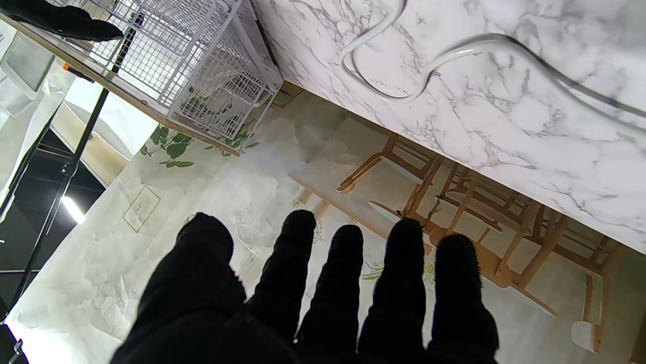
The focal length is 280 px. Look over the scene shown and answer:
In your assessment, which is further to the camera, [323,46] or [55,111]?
[55,111]

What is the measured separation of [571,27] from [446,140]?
0.755 feet

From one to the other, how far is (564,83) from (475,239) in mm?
499

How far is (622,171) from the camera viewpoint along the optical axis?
0.738 feet

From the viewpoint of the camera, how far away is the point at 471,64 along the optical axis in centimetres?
21.9

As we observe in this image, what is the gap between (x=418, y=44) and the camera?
23.6 centimetres

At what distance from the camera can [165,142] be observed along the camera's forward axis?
93.7cm

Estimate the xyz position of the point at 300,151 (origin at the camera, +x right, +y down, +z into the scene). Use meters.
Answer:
(-0.047, -0.119, 0.785)

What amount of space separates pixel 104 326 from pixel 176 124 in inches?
30.59

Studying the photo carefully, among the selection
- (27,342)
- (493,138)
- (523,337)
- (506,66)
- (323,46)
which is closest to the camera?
(506,66)

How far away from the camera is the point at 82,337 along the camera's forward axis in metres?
0.798

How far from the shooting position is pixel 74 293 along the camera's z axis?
0.846 meters

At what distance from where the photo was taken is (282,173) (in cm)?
77.1

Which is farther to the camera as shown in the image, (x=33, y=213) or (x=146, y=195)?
(x=33, y=213)

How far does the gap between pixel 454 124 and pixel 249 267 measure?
1.869 feet

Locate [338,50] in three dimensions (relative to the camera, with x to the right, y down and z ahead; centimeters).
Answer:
(2.6, -16.9, 32.5)

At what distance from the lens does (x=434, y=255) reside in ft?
1.999

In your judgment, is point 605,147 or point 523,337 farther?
point 523,337

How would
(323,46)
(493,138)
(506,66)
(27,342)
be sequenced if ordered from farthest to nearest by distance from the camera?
(27,342) > (323,46) > (493,138) > (506,66)

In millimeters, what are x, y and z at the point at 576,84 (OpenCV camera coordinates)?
(170, -72, 178)

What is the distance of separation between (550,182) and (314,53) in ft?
1.073

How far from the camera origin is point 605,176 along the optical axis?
9.61 inches

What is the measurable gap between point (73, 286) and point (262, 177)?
0.697 m
